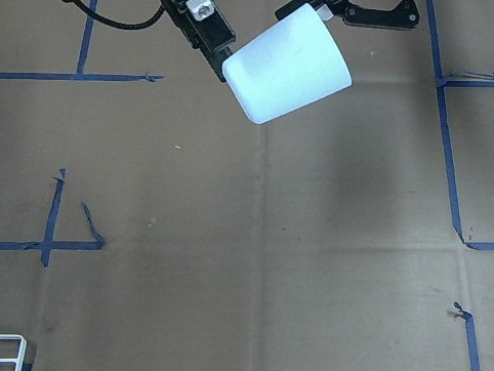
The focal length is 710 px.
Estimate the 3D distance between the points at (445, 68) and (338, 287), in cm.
35.3
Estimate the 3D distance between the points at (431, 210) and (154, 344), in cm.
36.4
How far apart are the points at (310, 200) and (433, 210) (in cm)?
15.3
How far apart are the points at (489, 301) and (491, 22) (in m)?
0.418
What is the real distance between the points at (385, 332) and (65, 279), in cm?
37.4
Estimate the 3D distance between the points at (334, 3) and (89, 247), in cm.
46.0
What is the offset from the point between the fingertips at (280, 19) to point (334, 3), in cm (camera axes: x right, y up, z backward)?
4.3, 1.1, 1.1
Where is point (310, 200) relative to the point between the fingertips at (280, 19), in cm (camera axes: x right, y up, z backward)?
2.0, -17.1, -31.4
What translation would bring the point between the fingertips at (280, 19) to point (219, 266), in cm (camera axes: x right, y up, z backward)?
-8.5, -24.5, -26.3
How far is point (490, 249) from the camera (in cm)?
86.3
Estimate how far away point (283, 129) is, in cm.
93.6
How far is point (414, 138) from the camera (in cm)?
93.9
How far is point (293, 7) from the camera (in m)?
0.565
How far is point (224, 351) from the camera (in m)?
0.794
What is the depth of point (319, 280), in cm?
84.0
